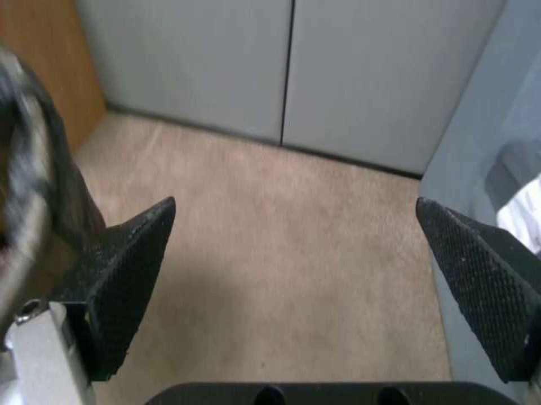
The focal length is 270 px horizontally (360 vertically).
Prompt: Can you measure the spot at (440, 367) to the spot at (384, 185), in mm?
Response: approximately 395 mm

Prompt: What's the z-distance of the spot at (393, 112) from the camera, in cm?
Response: approximately 73.6 cm

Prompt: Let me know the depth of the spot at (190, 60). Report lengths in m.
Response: approximately 0.756 m

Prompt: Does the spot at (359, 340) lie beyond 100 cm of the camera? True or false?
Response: false

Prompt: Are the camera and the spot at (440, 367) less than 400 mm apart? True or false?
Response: false

